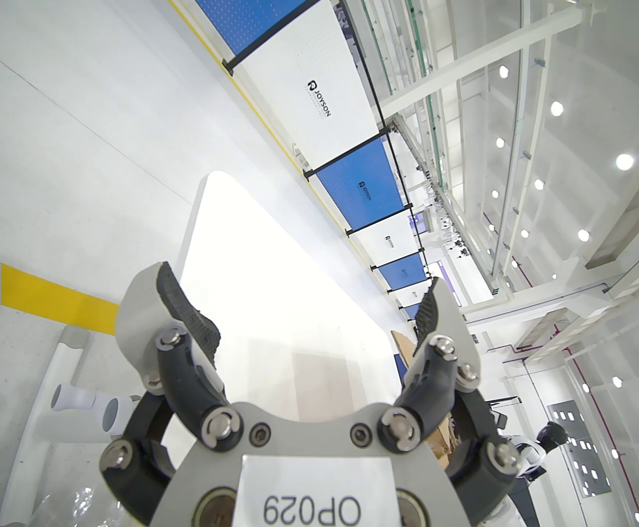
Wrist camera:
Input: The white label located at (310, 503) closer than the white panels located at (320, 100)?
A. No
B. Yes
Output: B
